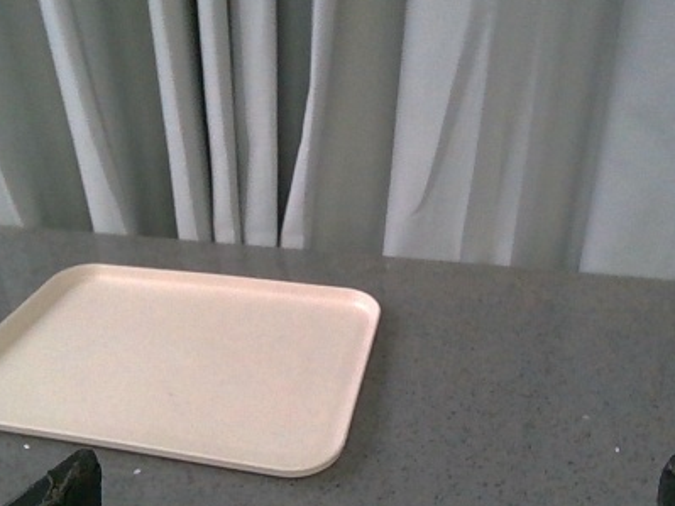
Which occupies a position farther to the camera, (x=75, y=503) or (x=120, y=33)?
(x=120, y=33)

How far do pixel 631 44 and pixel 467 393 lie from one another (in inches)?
12.06

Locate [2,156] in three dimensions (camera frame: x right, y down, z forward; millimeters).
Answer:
(-356, -102, 719)

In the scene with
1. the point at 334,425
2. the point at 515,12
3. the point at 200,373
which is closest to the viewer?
the point at 334,425

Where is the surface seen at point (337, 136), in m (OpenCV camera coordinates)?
(0.000, -0.109, 0.649)

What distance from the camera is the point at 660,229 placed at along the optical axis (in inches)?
24.13

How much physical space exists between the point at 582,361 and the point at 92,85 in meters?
0.514

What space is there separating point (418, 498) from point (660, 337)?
0.284m

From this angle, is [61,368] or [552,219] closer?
[61,368]

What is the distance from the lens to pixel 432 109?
1.936ft

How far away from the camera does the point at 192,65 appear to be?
635 mm

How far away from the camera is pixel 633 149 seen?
0.586 metres

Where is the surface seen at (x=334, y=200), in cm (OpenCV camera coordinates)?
(-0.4, -5.1, 68.4)

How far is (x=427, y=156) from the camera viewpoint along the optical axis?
61.2 cm

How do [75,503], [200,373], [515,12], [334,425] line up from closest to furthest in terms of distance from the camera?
[75,503] < [334,425] < [200,373] < [515,12]

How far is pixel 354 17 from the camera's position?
0.593 meters

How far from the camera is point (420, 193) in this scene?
25.04 inches

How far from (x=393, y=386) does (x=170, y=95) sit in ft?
1.124

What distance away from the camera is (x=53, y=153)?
29.09 inches

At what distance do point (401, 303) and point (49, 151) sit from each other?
1.386 feet

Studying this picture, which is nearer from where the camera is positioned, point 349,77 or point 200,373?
point 200,373

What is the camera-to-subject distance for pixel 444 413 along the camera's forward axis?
47.1 centimetres

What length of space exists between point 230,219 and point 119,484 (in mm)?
343
